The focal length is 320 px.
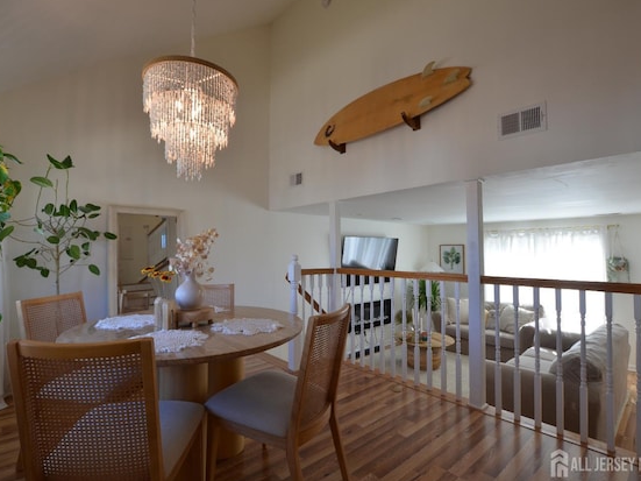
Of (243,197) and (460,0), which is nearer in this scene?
(460,0)

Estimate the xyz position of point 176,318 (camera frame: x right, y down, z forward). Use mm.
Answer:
(-784, 420, 1698)

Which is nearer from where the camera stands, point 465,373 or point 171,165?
point 171,165

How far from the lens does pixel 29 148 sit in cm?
271

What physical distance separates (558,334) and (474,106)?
5.25ft

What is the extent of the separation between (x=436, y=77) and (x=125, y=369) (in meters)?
2.74

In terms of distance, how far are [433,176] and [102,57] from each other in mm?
3286

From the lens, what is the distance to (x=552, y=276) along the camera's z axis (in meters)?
5.84

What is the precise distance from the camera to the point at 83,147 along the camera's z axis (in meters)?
3.00

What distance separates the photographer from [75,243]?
9.79 ft

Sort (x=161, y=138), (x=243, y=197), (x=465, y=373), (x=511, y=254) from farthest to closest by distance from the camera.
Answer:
1. (x=511, y=254)
2. (x=465, y=373)
3. (x=243, y=197)
4. (x=161, y=138)

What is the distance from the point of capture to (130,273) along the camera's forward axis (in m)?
3.19

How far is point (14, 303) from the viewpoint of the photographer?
2.71 m

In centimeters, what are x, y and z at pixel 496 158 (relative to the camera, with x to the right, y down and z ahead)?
(118, -55, 226)

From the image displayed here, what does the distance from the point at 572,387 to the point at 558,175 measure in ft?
5.93

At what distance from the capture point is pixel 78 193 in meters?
2.97

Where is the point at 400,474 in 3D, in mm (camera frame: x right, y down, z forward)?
(395, 1169, 1648)

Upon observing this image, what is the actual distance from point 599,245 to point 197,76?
20.7ft

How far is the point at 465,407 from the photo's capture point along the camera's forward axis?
7.73ft

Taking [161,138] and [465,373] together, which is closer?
[161,138]

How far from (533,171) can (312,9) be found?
317cm

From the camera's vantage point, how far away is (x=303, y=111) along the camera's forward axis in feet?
12.8

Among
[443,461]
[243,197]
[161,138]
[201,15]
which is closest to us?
[443,461]
